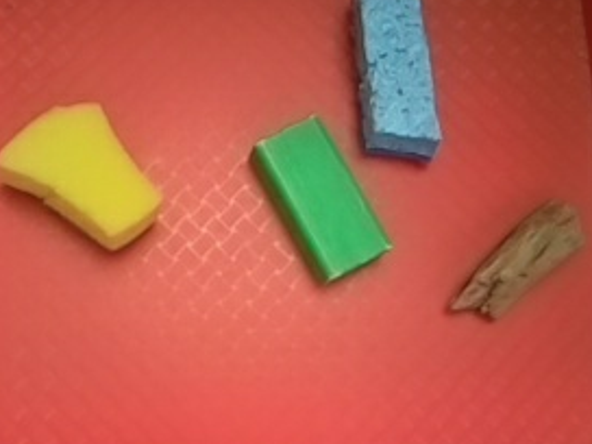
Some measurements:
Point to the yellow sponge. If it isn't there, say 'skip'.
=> <77, 175>
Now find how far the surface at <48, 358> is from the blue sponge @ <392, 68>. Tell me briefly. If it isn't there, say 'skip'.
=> Estimated: 18.0 cm.
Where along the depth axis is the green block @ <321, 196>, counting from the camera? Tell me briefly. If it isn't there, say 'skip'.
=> 29.3 cm or so.
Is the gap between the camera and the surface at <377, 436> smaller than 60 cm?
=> Yep
